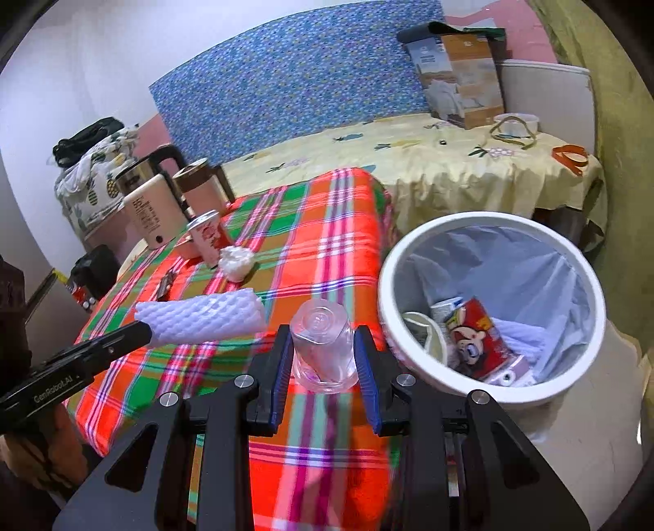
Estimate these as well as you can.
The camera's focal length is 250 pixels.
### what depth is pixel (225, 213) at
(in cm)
52.6 centimeters

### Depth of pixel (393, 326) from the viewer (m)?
0.188 meters

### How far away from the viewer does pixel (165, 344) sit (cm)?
16.2 centimeters

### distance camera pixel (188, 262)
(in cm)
40.0 centimeters

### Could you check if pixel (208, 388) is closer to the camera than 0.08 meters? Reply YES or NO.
NO

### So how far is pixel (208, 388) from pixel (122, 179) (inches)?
21.0 inches

